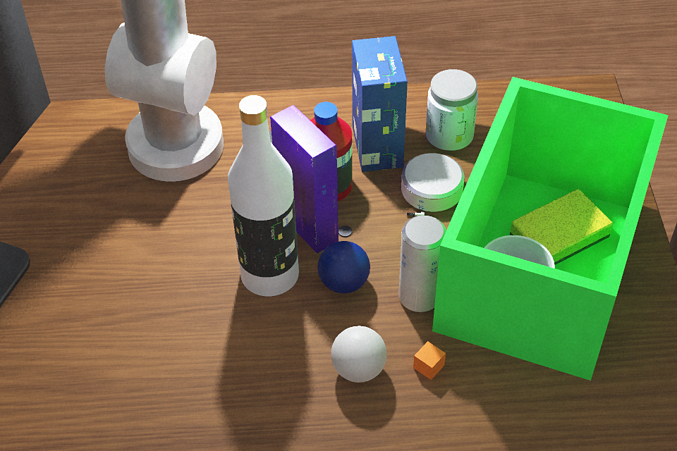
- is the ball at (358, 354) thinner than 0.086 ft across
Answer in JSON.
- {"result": false}
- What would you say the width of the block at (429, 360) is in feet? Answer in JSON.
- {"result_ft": 0.1}
